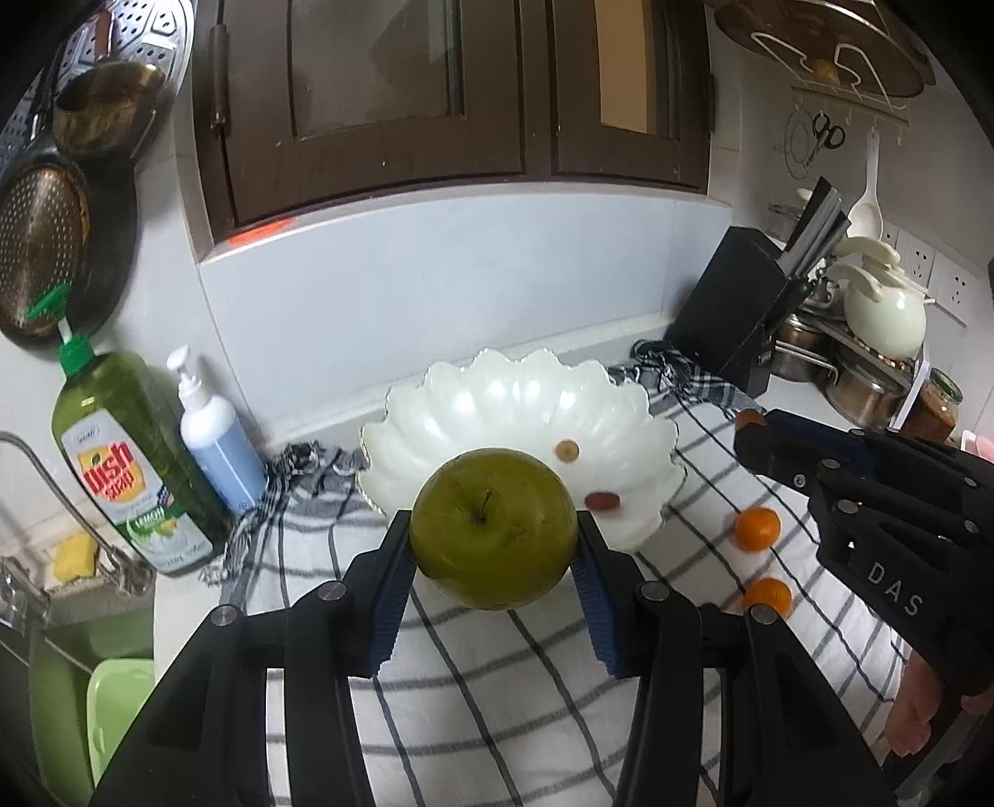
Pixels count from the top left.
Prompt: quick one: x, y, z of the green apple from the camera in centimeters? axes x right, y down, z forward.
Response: (0.0, 2.4, 9.2)

